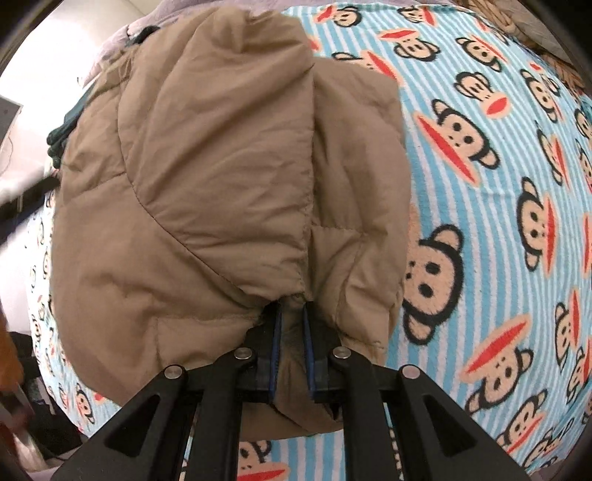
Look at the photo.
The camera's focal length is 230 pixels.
Say whether the spot at (202,438) is located less than 0.02 m from the camera that shot this.
(A) Yes
(B) No
B
distance from the spot at (421,399) to the spot at (197,400)?
(A) 0.040 m
(B) 0.072 m
B
how far away is the spot at (420,418) from the camera in this shot
(A) 0.088 m
(B) 0.042 m
(C) 0.009 m
(D) 0.020 m
B
How far is the spot at (420,418) located from the spot at (266,391)?
(A) 0.023 m
(B) 0.098 m
(C) 0.047 m
(D) 0.201 m
C
Depth to the spot at (266,391), please.
(A) 0.029 m
(B) 0.062 m
B
how far between the spot at (202,438) and the spot at (354,375)
(A) 0.341 m
(B) 0.092 m
(C) 0.048 m
(D) 0.177 m
C
How far away from the viewer does the spot at (354,375) sit?
(A) 0.036 m
(B) 0.021 m
(C) 0.061 m
C
